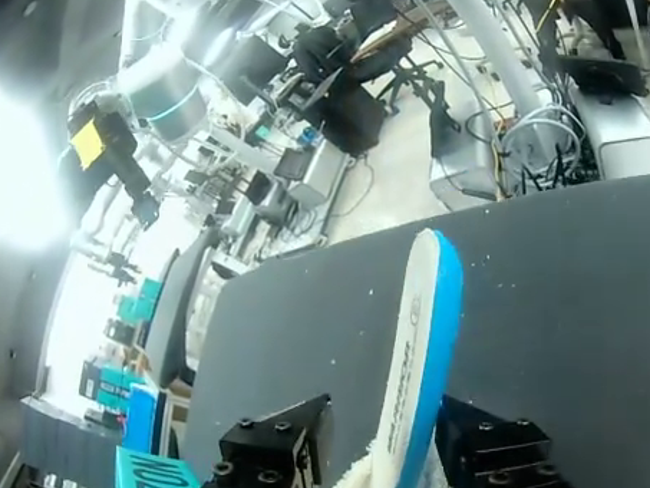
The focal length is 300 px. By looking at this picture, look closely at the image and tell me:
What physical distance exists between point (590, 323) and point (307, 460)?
160mm

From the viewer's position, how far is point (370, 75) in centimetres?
207.0

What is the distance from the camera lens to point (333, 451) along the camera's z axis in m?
0.210

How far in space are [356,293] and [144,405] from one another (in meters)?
1.280

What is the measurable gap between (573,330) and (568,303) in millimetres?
17

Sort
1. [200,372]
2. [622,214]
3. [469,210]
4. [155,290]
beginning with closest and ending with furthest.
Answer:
1. [622,214]
2. [469,210]
3. [200,372]
4. [155,290]

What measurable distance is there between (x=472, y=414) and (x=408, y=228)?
20.8 centimetres

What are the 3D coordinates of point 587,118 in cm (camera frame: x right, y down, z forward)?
(72.7, -42.5, 58.7)

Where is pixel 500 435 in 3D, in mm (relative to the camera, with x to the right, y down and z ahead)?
(51, 57, 66)

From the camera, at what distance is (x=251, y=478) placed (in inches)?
2.44

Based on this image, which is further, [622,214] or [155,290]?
[155,290]

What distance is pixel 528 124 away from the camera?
0.656m

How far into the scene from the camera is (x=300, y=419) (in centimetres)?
8.7

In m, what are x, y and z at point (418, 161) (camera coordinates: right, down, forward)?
(0.505, -0.481, 1.618)

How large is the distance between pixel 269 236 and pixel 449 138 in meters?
1.810

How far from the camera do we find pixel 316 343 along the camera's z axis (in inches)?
11.65

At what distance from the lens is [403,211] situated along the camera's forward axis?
1.472 m

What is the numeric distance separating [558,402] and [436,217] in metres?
0.183

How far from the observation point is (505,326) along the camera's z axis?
0.157m

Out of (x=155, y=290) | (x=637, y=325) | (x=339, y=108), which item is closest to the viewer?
(x=637, y=325)

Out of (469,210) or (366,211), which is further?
(366,211)

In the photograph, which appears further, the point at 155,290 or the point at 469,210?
the point at 155,290

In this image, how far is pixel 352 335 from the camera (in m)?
0.262
